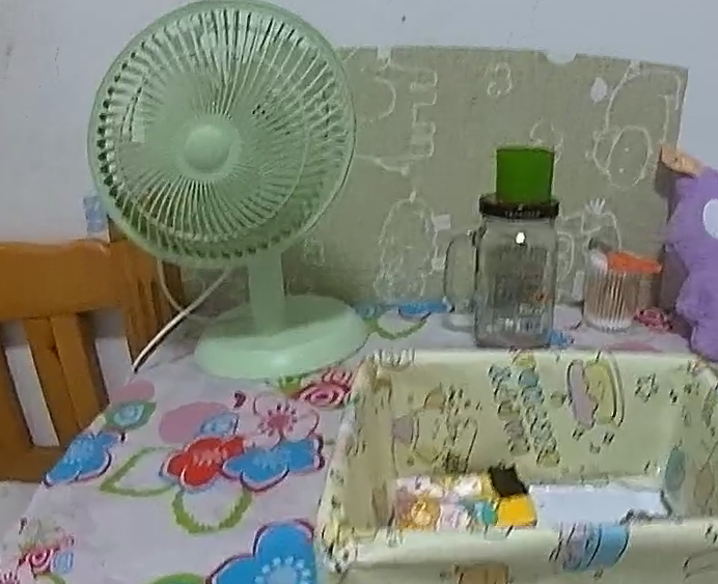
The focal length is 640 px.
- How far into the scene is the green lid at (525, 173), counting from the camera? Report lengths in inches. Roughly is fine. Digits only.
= 21
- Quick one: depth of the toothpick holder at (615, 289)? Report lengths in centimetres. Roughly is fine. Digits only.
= 61
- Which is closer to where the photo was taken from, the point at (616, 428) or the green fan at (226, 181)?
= point at (616, 428)
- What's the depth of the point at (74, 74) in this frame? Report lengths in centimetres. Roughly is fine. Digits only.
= 69
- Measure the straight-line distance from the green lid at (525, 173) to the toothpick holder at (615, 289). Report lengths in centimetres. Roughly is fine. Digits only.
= 17
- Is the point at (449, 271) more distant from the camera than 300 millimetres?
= Yep
